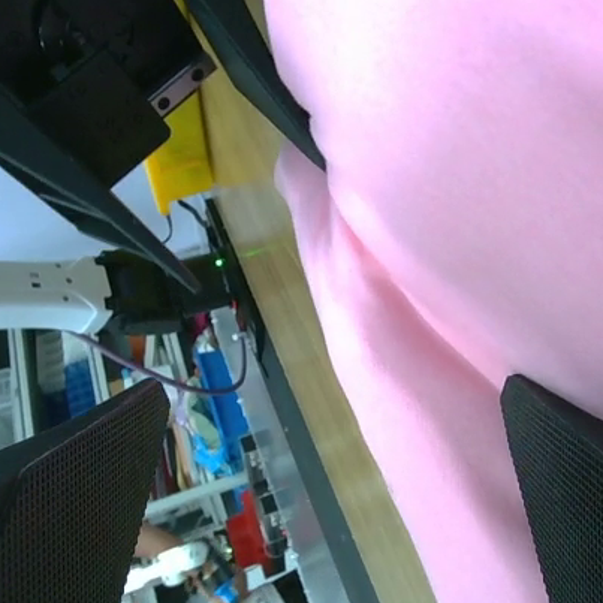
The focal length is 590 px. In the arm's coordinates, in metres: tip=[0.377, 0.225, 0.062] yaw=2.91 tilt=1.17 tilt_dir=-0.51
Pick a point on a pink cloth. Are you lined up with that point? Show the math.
Pink cloth: pixel (572, 196)
Spot straight below the gripper: (445, 353)
Offset right in the picture ≈ 0.031 m
Offset up in the picture ≈ 0.059 m
Picture right, in the arm's axes = (cos(yaw), sin(yaw)) = (cos(2.91), sin(2.91)) = (-0.973, 0.230)
Picture up, in the arm's axes = (-sin(yaw), cos(yaw)) = (-0.230, -0.973)
Move = offset right × picture right + offset up × picture up = 0.031 × (-0.973, 0.230) + 0.059 × (-0.230, -0.973) = (-0.044, -0.050) m
New position = tip + move = (0.377, 0.225) + (-0.044, -0.050) = (0.333, 0.175) m
Length of the move = √((-0.044)² + (-0.050)²) = 0.067 m
Lined up (within 0.02 m)? 0.067 ≥ 0.02, so no
